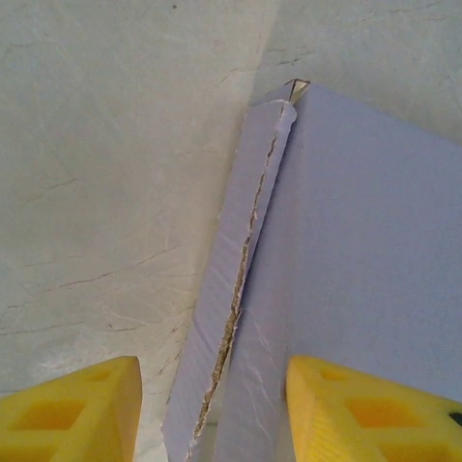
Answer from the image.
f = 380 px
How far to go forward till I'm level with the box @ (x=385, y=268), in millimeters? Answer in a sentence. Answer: Ignoring sideways offset, the box @ (x=385, y=268) is ahead of the fingertips along the gripper's pointing direction by 34 millimeters.
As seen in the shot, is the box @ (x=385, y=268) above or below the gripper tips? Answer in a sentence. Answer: The box @ (x=385, y=268) appears above the gripper tips in the shot.
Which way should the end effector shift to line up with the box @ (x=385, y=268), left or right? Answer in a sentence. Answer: The side of the gripper that the box @ (x=385, y=268) is on is the right.
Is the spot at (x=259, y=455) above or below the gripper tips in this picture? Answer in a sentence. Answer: The spot at (x=259, y=455) appears below the gripper tips in the picture.
